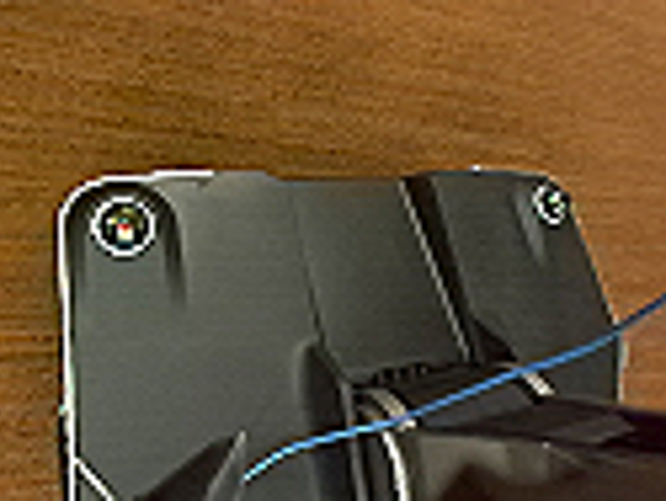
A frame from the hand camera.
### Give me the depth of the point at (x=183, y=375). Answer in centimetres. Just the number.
42.2

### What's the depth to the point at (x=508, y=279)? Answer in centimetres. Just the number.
60.1

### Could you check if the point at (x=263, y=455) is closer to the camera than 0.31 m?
No.

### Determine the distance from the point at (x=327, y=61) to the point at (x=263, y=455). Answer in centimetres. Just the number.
65.2

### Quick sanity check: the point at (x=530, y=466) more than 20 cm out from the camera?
Yes.

